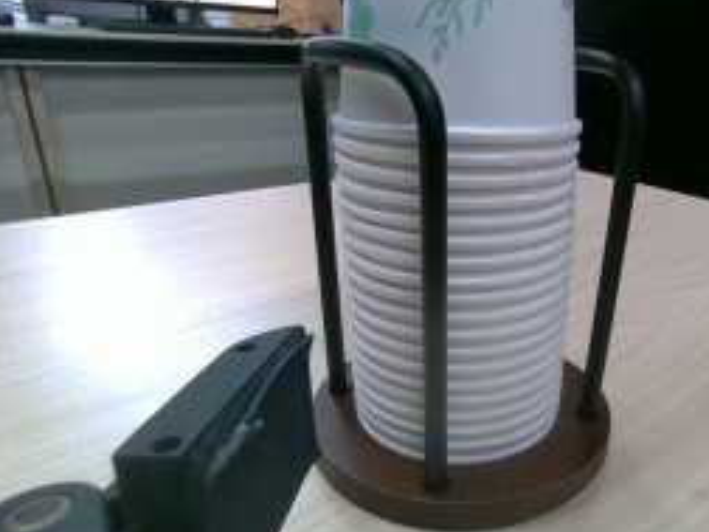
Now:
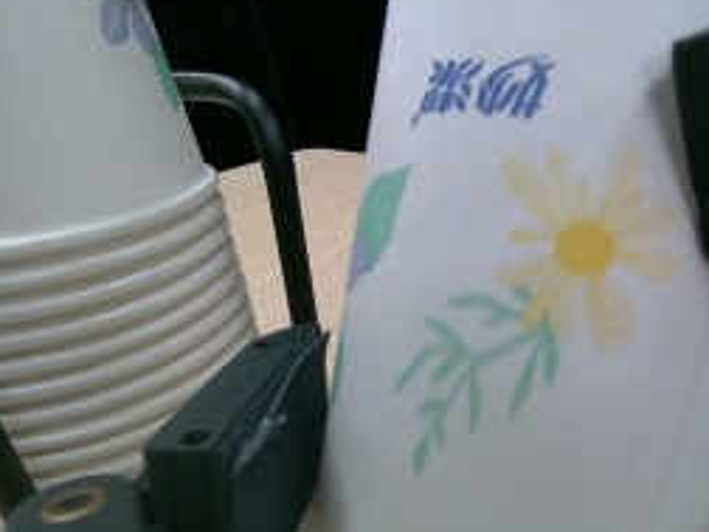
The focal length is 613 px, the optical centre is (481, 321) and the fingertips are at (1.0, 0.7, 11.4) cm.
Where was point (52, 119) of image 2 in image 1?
[525, 53]
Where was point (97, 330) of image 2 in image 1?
[508, 207]
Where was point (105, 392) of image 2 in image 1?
[498, 255]
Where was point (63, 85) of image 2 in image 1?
[536, 31]
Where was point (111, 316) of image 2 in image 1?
[519, 199]
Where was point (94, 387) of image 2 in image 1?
[494, 248]
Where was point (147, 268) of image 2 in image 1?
[545, 171]
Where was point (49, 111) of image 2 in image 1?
[525, 47]
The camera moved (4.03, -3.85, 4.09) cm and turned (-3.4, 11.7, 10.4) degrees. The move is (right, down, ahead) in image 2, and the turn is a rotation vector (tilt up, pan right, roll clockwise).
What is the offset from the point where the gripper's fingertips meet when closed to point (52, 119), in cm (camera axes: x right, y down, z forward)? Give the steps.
Match in image 1: (525, 53)
Lens distortion: small
With the camera's turn undone = (525, 53) rotated by (3.4, -11.7, -10.4) degrees = (344, 12)
Shift in x = 344 − 52 = 292 px
Pixels from centre = 344 − 481 = -137 px
Depth = (focal length × move right − pixels from centre × move ahead) / shift = (613 × 4.03 − (-137) × 4.09) / 292 = (2470.39 − (-560.33)) / 292 = 3030.72 / 292 = 10.4 cm
Right of the camera = (x − centre x) × depth / focal length = (52 − 481) × 10.4 / 613 = -7.3 cm
Down from the camera = (y − centre y) × depth / focal length = (119 − 321) × 10.4 / 613 = -3.4 cm
From the fingertips = (right, down, depth) − fingertips = (-7.3, -3.4, 10.4) − (1.0, 0.7, 11.4) = (-8.3, -4.1, -1.0) cm
If I closed now, would that point be between the fingertips? no
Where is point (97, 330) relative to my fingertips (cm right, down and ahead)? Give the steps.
Match in image 1: (508, 207)
Lens distortion: small
With the camera's turn undone = (508, 207) rotated by (3.4, -11.7, -10.4) degrees = (357, 175)
Shift in x = 357 − 97 = 260 px
Pixels from centre = 357 − 481 = -124 px
Depth = (focal length × move right − pixels from centre × move ahead) / shift = (613 × 4.03 − (-124) × 4.09) / 260 = (2470.39 − (-507.16)) / 260 = 2977.55 / 260 = 11.5 cm
Right of the camera = (x − centre x) × depth / focal length = (97 − 481) × 11.5 / 613 = -7.2 cm
Down from the camera = (y − centre y) × depth / focal length = (330 − 321) × 11.5 / 613 = 0.2 cm
From the fingertips = (right, down, depth) − fingertips = (-7.2, 0.2, 11.5) − (1.0, 0.7, 11.4) = (-8.2, -0.5, 0.1) cm
If I closed now, would that point be between the fingertips? no
